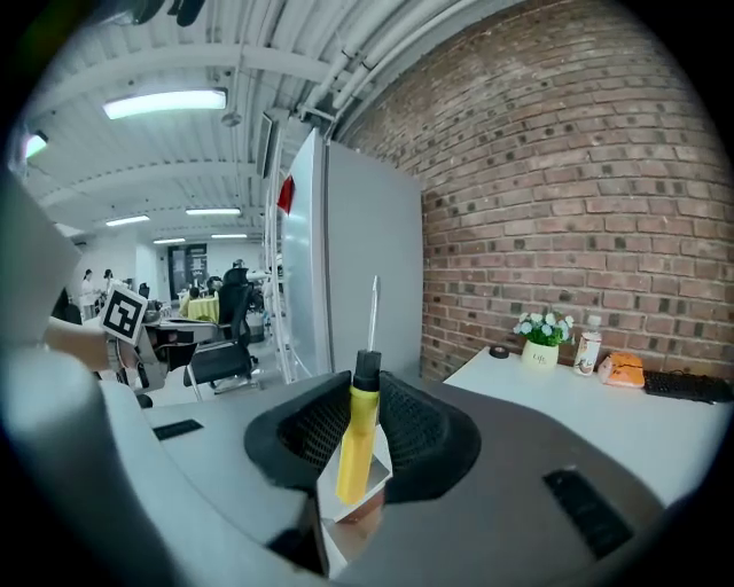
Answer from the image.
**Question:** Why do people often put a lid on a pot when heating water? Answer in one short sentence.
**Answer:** A lid keeps the heat in, so the water boils sooner.

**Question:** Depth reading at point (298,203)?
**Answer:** 21.6 inches.

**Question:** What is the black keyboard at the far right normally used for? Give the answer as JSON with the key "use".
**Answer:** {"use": "typing on a computer"}

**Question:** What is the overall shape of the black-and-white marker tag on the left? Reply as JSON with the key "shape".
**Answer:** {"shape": "square"}

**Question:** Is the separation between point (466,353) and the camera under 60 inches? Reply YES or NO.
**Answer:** YES.

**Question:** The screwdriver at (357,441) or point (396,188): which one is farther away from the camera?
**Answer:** Point (396,188).

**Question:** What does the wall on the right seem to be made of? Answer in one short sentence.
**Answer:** It seems to be made of bricks.

